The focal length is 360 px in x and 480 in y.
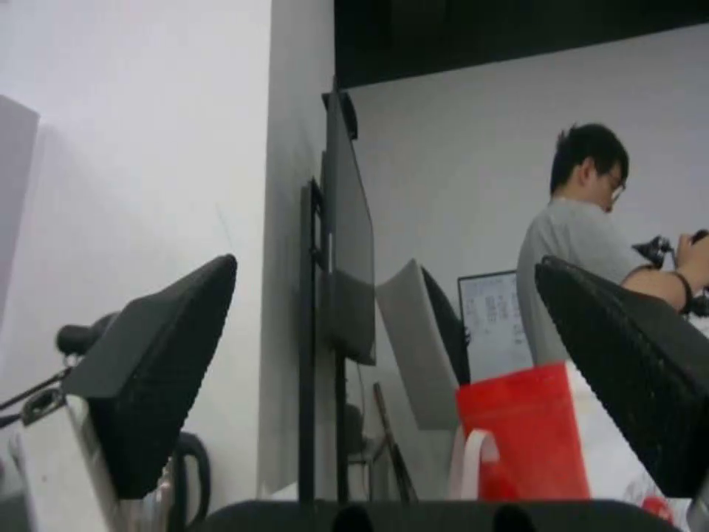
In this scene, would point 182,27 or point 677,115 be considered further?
point 677,115

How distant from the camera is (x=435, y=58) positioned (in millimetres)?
3880

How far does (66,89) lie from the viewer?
1.338 metres

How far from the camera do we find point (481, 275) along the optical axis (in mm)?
3057

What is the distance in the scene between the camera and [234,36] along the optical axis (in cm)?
124.4

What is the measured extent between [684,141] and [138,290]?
4.274 metres

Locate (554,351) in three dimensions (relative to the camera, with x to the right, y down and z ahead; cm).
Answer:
(57.4, 19.1, 104.1)

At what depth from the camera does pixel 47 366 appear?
1102 mm

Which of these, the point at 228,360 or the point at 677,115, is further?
the point at 677,115

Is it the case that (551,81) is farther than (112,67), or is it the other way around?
(551,81)

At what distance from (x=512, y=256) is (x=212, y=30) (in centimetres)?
285.8

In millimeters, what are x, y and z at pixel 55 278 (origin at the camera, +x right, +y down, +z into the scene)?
(-1014, 37, 1174)

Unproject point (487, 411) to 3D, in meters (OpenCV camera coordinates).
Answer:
(0.131, 0.112, 0.360)

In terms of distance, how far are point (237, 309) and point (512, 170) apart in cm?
318.6

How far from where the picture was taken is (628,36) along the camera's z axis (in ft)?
11.424

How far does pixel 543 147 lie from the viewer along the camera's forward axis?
11.400 feet

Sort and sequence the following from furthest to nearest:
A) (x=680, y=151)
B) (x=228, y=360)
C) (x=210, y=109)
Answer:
(x=680, y=151), (x=210, y=109), (x=228, y=360)

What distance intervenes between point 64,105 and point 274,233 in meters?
0.937

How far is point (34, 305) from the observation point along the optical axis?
1.165m

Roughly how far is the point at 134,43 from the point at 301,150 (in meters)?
0.684

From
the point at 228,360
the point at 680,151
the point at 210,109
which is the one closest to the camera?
the point at 228,360

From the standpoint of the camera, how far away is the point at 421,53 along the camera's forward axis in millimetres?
3925

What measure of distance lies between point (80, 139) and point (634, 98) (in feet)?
14.062
